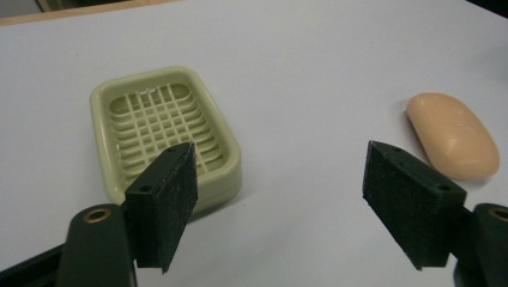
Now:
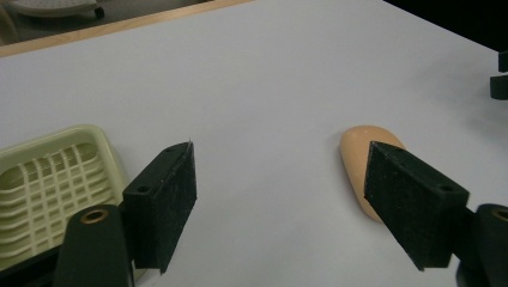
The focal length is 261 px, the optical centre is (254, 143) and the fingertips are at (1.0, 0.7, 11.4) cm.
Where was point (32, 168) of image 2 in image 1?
[135, 99]
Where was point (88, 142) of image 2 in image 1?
[181, 84]
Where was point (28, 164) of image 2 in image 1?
[131, 96]
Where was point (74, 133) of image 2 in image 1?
[171, 73]
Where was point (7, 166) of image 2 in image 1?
[115, 96]
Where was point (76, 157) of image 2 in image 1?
[169, 95]
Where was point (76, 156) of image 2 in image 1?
[169, 94]
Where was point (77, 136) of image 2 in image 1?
[172, 76]
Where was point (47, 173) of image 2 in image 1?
[146, 106]
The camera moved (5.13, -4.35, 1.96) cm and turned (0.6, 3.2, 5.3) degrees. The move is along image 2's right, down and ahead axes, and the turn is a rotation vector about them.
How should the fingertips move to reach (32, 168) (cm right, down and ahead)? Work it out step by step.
Same point in image 1: (135, 99)
Lens distortion: small
Without the rotation = (135, 99) rotated by (-0.6, -3.2, -5.3) degrees = (114, 113)
Disparity in x = 114 - 32 = 82 px
Pixels from centre = 114 - 254 = -140 px
Depth = (focal length * move right - pixels from centre * move ahead) / disparity = (261 * 5.13 - (-140) * 1.96) / 82 = (1338.93 - (-274.4)) / 82 = 1613.33 / 82 = 19.7 cm
Right of the camera ≈ -16.9 cm
Down from the camera ≈ 1.8 cm
From the fingertips = (right, down, depth) - fingertips = (-16.9, 1.8, 19.7) - (1.0, 0.7, 11.4) = (-17.9, 1.1, 8.3) cm
Between the fingers? no
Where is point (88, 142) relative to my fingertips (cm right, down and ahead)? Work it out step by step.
Same point in image 1: (181, 84)
Lens distortion: small
Without the rotation = (181, 84) rotated by (-0.6, -3.2, -5.3) degrees = (160, 94)
Disparity in x = 160 - 88 = 72 px
Pixels from centre = 160 - 254 = -94 px
Depth = (focal length * move right - pixels from centre * move ahead) / disparity = (261 * 5.13 - (-94) * 1.96) / 72 = (1338.93 - (-184.24)) / 72 = 1523.17 / 72 = 21.2 cm
Right of the camera ≈ -13.7 cm
Down from the camera ≈ -0.1 cm
From the fingertips = (right, down, depth) - fingertips = (-13.7, -0.1, 21.2) - (1.0, 0.7, 11.4) = (-14.7, -0.8, 9.8) cm
Between the fingers? no
